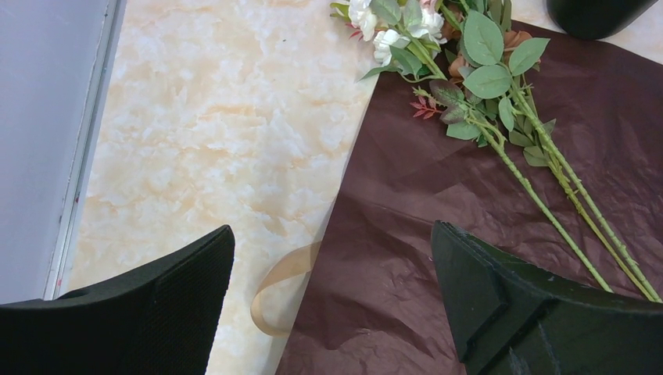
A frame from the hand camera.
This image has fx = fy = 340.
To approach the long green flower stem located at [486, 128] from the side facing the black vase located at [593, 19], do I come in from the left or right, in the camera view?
right
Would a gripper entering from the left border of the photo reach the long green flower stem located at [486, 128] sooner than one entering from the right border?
no
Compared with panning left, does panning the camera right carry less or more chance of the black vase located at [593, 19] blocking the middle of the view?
more
